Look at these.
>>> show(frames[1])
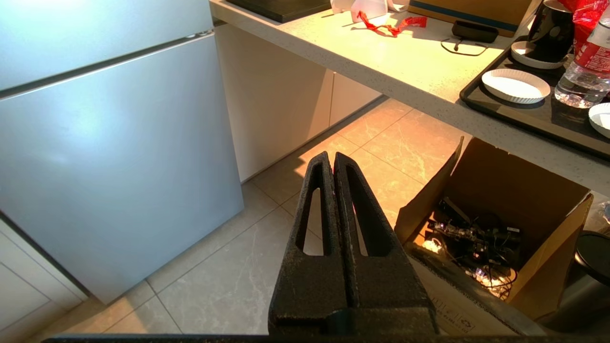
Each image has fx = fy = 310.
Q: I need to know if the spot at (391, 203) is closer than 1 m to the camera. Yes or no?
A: no
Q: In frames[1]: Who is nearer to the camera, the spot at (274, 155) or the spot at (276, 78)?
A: The spot at (276, 78), I think.
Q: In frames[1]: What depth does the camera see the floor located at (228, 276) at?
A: Looks like 1.19 m.
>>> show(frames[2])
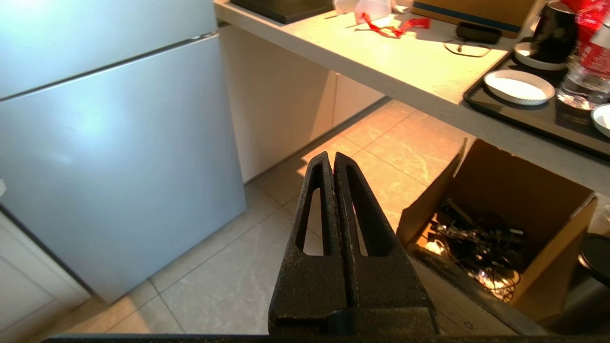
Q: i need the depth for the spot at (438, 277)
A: Close to 0.87 m.
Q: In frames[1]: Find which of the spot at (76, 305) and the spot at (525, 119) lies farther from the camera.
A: The spot at (76, 305) lies farther out.
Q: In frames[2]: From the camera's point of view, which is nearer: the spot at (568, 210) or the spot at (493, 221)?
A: That would be the spot at (568, 210).
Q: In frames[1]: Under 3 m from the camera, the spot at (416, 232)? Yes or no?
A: yes
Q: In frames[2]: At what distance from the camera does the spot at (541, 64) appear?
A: About 0.60 m from the camera.
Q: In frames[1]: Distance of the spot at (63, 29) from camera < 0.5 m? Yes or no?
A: no
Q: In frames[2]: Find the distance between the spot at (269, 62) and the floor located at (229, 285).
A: ~0.85 m
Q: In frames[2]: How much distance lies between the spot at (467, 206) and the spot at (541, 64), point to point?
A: Around 0.81 m.
